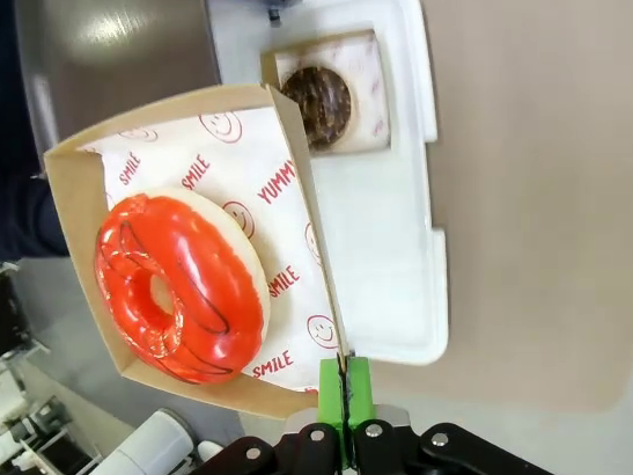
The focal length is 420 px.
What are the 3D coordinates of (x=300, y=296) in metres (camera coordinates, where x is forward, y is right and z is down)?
(0.169, -0.007, 0.024)

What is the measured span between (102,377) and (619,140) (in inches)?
155.78

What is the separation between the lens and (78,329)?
318.0 centimetres

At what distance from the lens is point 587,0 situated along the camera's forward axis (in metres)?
0.304

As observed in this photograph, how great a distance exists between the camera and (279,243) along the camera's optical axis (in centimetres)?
16.3

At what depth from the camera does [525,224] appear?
42.0cm

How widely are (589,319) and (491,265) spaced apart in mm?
142

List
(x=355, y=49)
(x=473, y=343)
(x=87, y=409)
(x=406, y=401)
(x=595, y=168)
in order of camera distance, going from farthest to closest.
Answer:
1. (x=87, y=409)
2. (x=406, y=401)
3. (x=473, y=343)
4. (x=355, y=49)
5. (x=595, y=168)

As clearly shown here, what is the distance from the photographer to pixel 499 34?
1.190 feet

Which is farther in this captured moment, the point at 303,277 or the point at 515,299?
the point at 515,299

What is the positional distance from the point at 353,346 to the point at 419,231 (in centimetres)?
19.6

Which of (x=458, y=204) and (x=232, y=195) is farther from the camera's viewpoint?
(x=458, y=204)

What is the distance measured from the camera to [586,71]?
0.334 m

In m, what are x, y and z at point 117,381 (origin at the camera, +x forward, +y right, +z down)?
(3.155, -1.713, 1.208)

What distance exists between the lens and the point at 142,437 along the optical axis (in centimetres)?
260.7

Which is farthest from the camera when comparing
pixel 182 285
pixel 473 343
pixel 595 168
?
pixel 473 343

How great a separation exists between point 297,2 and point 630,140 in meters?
0.383

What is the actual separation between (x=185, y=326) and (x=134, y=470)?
116.19 inches

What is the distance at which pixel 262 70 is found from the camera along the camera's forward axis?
469mm

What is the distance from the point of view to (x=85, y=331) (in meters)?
3.125

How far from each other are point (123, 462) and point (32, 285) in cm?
207.8

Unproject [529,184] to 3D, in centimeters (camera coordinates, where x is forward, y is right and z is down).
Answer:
(40.4, 22.6, -5.8)

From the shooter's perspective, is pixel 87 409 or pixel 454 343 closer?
pixel 454 343
